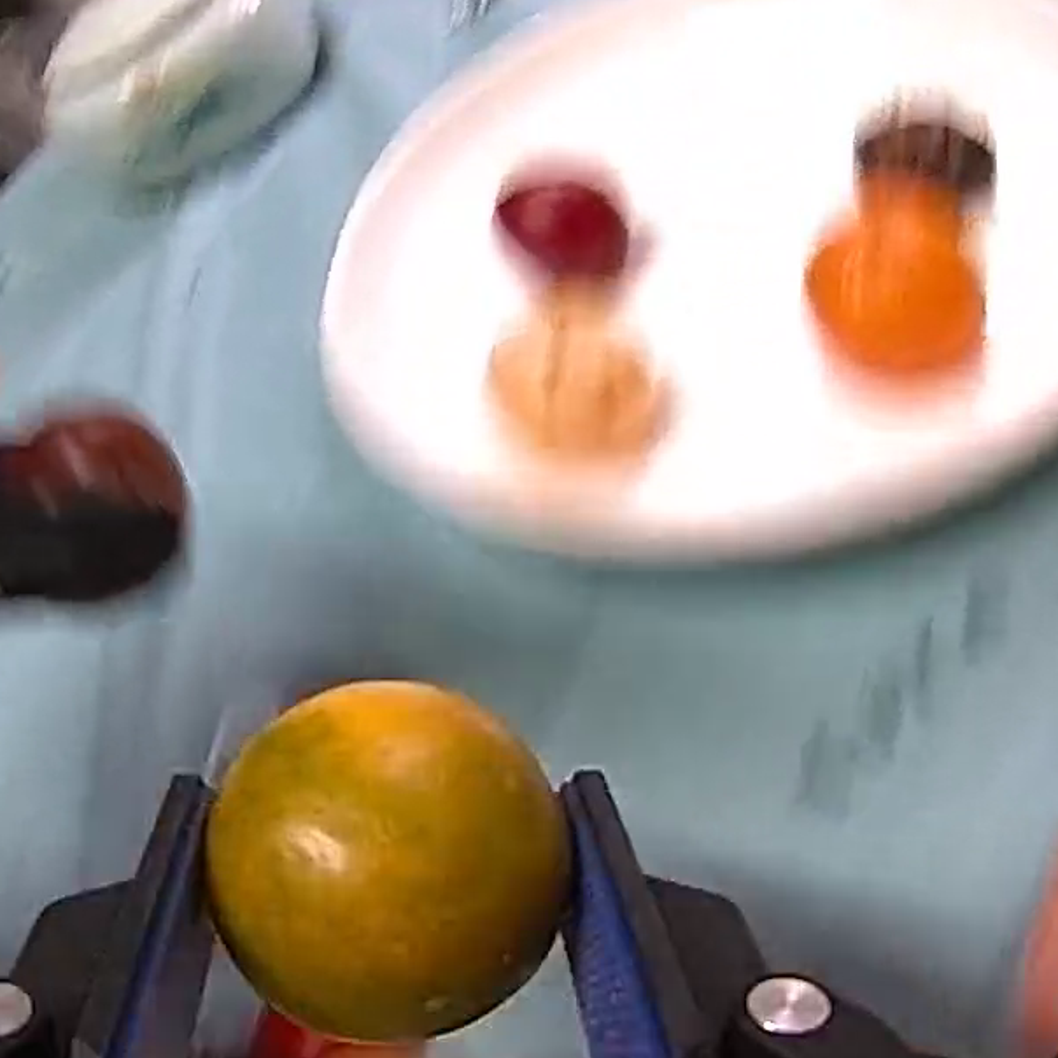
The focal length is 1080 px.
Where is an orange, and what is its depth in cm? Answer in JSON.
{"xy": [384, 839], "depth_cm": 9.4}
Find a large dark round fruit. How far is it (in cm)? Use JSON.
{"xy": [568, 230], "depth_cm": 28.8}
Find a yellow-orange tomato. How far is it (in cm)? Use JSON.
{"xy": [890, 286], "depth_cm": 21.5}
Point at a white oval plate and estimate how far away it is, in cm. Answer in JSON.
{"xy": [724, 79], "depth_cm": 33.4}
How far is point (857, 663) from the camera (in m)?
0.209
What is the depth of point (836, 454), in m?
0.235
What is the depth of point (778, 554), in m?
0.233
